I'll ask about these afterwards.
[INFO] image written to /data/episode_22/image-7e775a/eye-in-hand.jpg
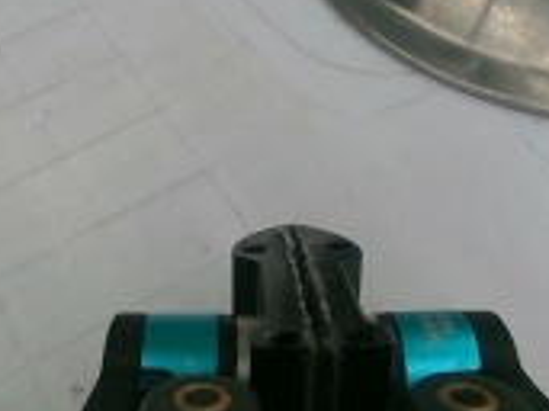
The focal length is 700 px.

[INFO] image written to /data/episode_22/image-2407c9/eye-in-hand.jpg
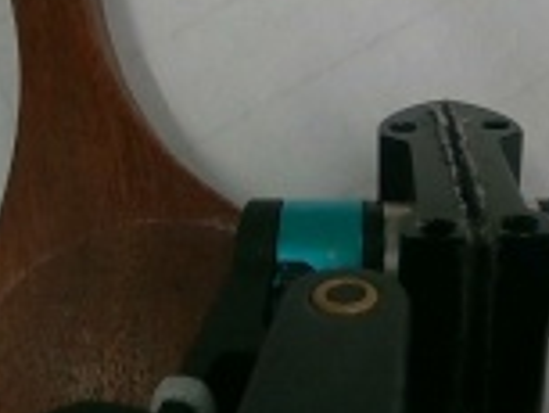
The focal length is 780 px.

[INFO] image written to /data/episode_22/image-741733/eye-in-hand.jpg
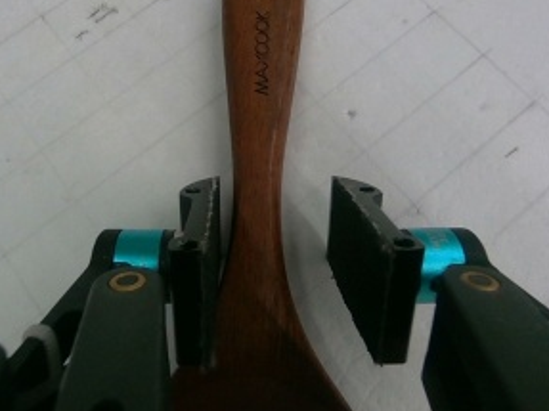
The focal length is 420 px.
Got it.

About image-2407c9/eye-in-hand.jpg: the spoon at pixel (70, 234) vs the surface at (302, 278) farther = spoon at pixel (70, 234)
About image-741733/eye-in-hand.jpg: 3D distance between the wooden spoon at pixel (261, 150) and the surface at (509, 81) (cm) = 8.1
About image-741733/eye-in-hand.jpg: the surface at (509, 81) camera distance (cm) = 12.6
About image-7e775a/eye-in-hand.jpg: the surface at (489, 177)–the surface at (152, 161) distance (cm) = 6.7
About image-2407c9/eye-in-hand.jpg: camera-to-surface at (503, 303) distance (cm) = 7.1
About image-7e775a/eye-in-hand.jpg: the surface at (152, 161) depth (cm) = 14.4
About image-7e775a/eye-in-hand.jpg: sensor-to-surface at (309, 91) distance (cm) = 15.4
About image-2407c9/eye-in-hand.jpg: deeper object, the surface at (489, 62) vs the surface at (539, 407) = surface at (489, 62)
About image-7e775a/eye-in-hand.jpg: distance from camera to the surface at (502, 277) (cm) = 13.0
